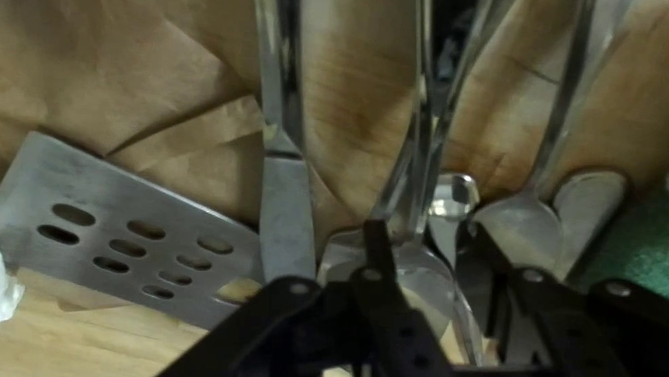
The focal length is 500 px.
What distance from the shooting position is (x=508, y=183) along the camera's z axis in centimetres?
16.7

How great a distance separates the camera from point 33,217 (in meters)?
0.19

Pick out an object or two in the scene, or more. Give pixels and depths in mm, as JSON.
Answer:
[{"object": "slotted turner", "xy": [102, 238], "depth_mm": 197}, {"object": "metal spoon", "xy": [427, 275], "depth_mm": 190}]

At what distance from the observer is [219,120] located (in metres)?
0.15

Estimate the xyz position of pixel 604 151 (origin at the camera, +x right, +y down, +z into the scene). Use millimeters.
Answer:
(83, -11, 155)

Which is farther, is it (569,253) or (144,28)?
(569,253)

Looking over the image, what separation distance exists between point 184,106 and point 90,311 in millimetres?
162

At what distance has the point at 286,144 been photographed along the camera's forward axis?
158mm

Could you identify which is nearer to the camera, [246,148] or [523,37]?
[523,37]

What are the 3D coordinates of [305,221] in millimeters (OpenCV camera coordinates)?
(-10, 12, 180)

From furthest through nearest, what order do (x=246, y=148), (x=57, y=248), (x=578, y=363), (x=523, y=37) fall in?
(x=57, y=248)
(x=246, y=148)
(x=523, y=37)
(x=578, y=363)

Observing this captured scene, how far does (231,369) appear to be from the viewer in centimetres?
9.1

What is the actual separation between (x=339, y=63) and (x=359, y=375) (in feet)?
0.28

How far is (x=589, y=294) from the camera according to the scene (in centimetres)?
12.4

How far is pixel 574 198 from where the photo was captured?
0.17 metres

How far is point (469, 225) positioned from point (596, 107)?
0.05m

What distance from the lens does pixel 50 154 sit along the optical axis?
0.16 metres

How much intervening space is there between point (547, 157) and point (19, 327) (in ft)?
0.97
